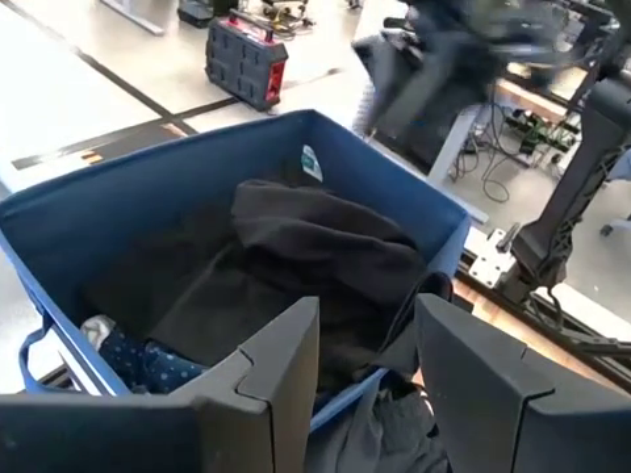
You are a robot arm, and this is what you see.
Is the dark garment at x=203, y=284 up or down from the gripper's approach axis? Move down.
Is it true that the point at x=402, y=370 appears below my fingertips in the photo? Yes.
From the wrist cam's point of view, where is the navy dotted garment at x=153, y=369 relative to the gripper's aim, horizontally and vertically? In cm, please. Shift 15.6cm left and 17.2cm down.
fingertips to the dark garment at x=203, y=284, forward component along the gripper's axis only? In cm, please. Looks like 28.5cm.
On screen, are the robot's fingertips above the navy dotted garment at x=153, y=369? Yes.
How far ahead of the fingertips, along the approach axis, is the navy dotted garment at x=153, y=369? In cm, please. Around 20.5cm to go.
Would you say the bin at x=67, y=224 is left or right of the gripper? My answer: left.
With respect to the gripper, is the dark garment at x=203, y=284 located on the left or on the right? I'd say left.
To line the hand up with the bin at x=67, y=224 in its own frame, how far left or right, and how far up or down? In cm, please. Shift 23.7cm left and 5.9cm down.
